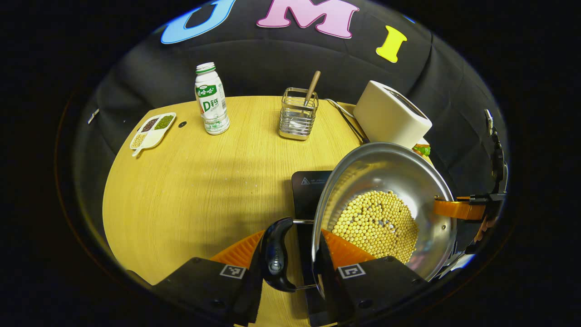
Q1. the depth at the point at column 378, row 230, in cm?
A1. 17.0

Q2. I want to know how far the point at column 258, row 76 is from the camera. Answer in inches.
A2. 17.5

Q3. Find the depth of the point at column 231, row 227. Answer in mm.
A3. 201

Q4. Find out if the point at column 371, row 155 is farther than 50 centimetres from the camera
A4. No

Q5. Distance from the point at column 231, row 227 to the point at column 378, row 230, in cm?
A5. 23.0

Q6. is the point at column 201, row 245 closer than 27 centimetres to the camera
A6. Yes

